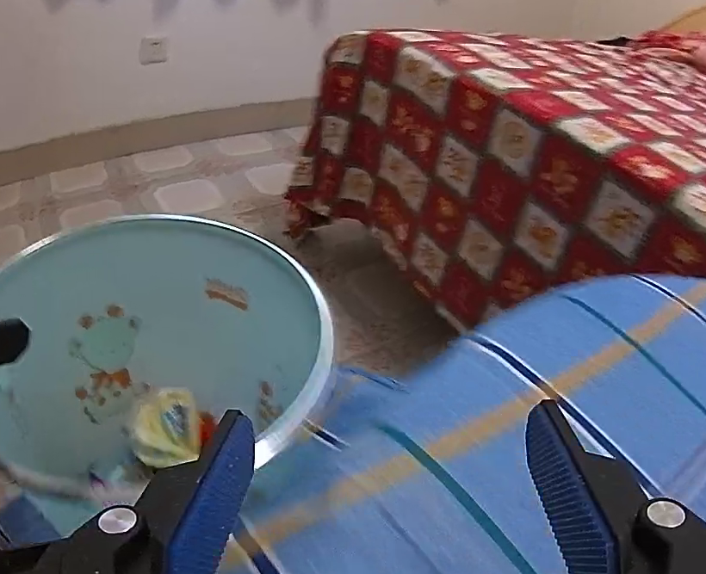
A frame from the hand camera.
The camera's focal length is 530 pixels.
<question>Which has the larger depth value, the spot at column 190, row 48 or the spot at column 690, row 448?</question>
<answer>The spot at column 190, row 48.</answer>
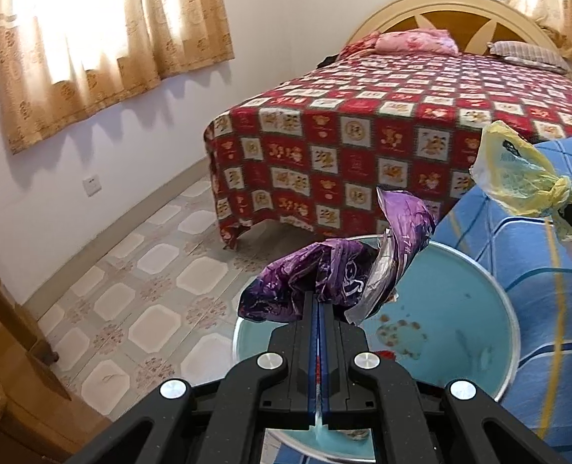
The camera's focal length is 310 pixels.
<question>Which has the larger depth value, the spot at column 525, row 211 or the spot at column 549, row 257?</question>
<answer>The spot at column 549, row 257.</answer>
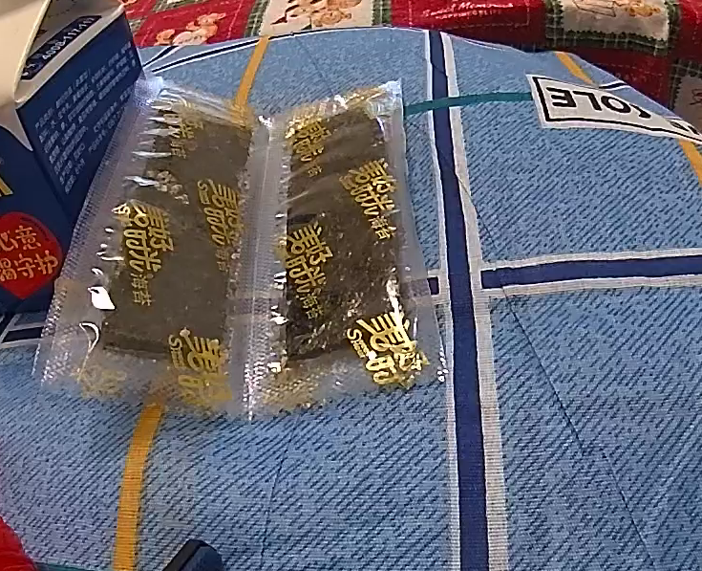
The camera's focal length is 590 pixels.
<question>Which has the larger depth value, the spot at column 488, row 407 or the spot at column 69, row 145?</question>
<answer>The spot at column 69, row 145.</answer>
